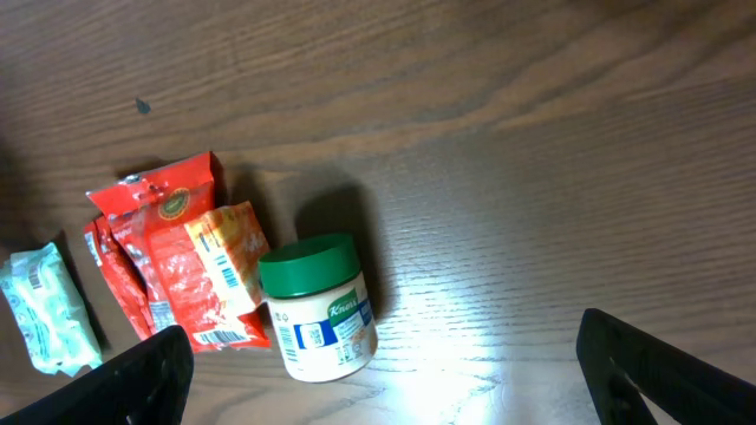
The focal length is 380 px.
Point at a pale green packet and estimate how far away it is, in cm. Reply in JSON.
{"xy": [38, 287], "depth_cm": 36.3}
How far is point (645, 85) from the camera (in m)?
0.22
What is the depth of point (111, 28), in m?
0.31
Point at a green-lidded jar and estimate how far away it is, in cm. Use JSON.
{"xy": [311, 270], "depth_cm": 23.2}
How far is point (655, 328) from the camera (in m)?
0.24
